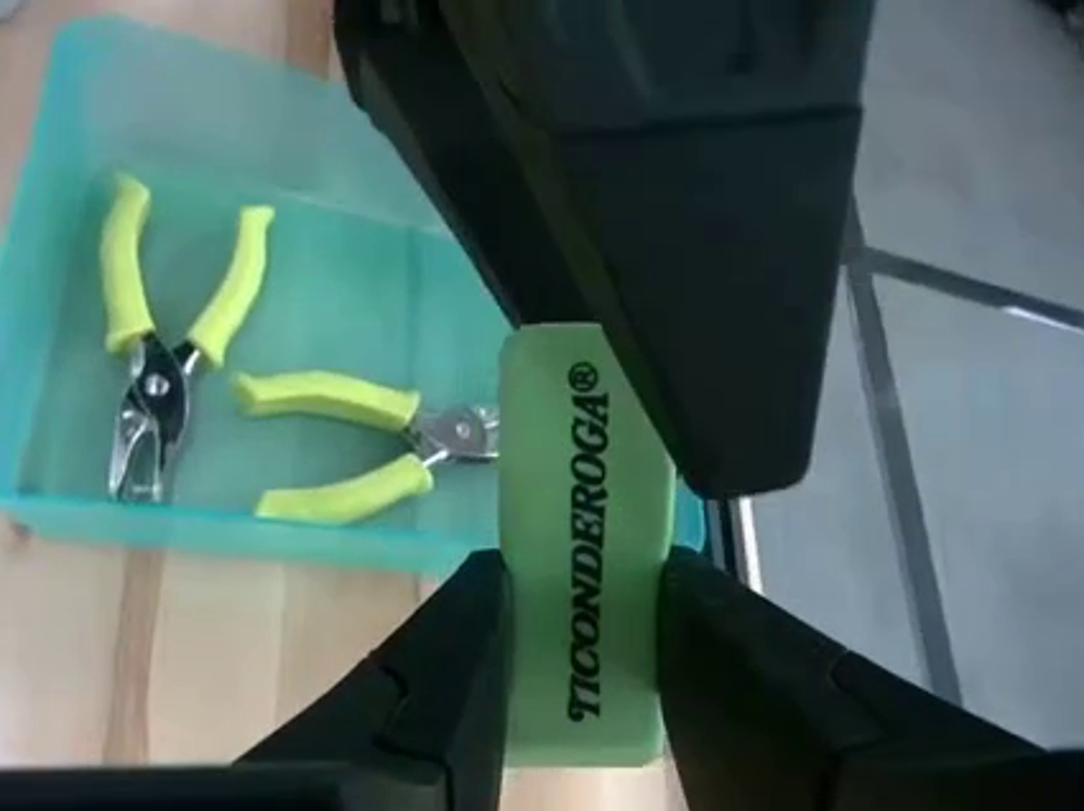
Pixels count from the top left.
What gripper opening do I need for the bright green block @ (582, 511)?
Approx. 0.8in
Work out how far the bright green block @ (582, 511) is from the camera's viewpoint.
Approx. 3.9in
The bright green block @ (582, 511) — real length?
Approx. 2.1in
